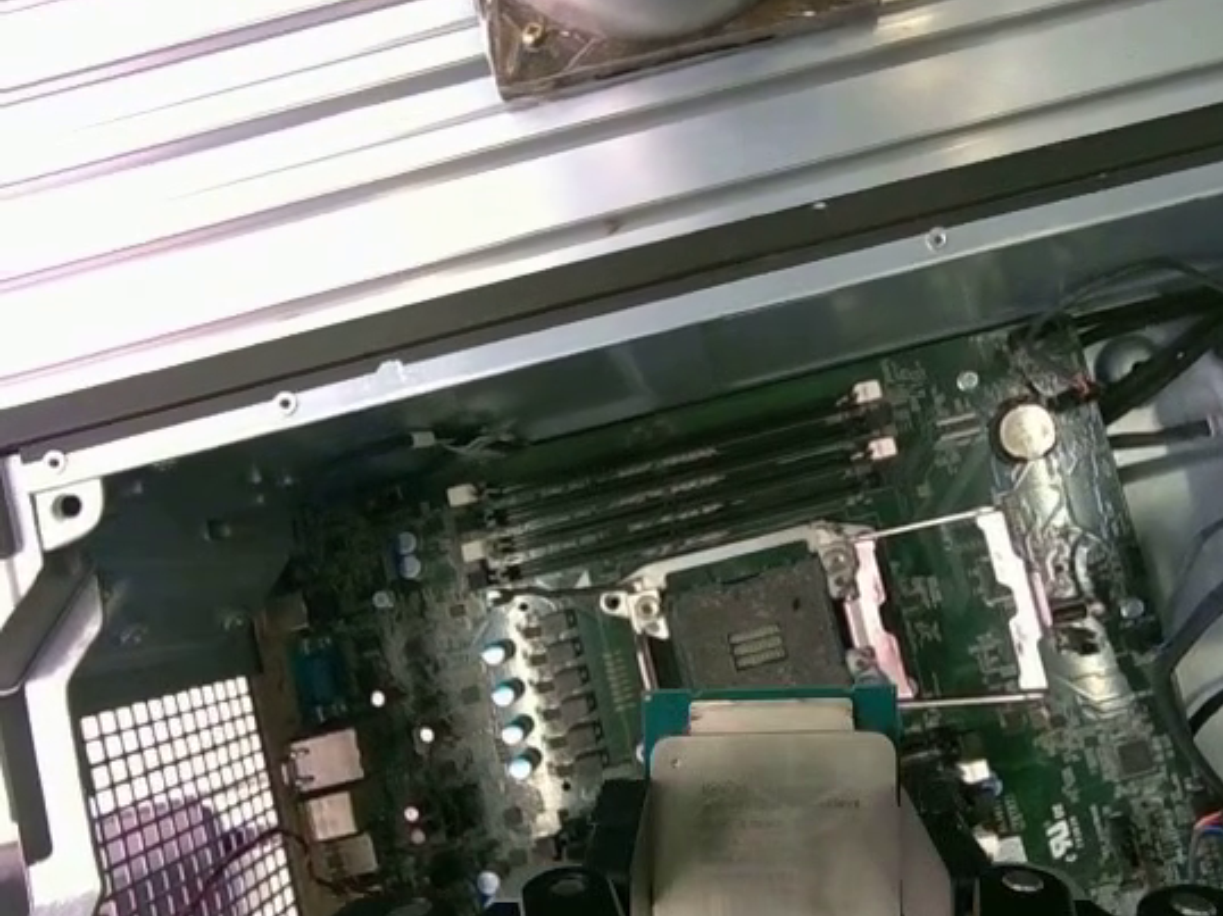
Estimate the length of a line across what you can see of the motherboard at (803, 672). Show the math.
Real size ≈ 30.1 cm
Edges: (292, 772), (1149, 605)
Size in the image = √((1149 − 292)² + (772 − 605)²) = 873 px
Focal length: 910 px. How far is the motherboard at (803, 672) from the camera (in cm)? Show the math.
Distance = focal length × real size ÷ size in the image = 910 × 30.1 ÷ 873 = 31.4 cm
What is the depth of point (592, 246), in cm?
36.2
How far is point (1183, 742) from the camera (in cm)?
31.2
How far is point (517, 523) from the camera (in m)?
0.327
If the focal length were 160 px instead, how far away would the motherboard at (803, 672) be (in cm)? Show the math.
Distance = focal length × real size ÷ size in the image = 160 × 30.1 ÷ 873 = 5.5 cm
